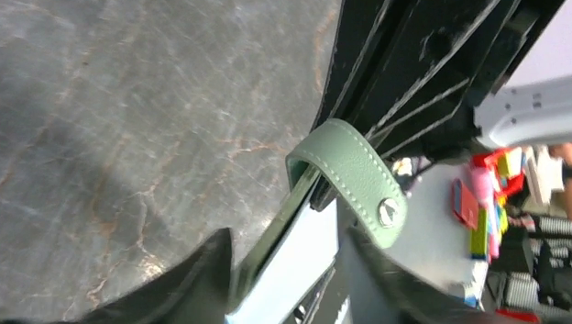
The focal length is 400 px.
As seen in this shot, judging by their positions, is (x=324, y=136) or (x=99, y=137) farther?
(x=99, y=137)

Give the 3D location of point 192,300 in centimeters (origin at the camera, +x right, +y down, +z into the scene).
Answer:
(-2.1, 3.0, 8.6)

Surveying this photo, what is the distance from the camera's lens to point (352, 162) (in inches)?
5.11

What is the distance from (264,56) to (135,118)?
162 mm

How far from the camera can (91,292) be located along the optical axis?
0.885ft

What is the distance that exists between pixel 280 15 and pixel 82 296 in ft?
1.093

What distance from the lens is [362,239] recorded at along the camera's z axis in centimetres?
12.7

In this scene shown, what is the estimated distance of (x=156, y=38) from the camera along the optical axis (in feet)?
1.062

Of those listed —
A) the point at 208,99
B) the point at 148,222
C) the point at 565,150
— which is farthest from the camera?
the point at 565,150

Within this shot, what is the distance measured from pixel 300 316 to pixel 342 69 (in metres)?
0.346

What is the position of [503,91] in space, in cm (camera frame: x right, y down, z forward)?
(24.6, -7.9, 44.6)

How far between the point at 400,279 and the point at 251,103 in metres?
0.322

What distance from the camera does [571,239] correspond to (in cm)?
328.8

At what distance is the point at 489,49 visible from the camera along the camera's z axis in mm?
134

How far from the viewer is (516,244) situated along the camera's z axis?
284.9 centimetres

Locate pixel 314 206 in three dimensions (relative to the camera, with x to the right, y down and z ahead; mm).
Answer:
(11, 17, 148)

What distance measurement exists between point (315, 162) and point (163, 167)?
21.9cm

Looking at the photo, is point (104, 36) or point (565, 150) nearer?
point (104, 36)

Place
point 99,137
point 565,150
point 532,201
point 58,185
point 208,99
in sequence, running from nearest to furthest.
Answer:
point 58,185, point 99,137, point 208,99, point 565,150, point 532,201

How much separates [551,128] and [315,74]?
263 mm

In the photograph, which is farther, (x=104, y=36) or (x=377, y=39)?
(x=104, y=36)

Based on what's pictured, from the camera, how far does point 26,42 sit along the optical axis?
0.255 metres

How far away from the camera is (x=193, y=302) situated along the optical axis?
0.087 m
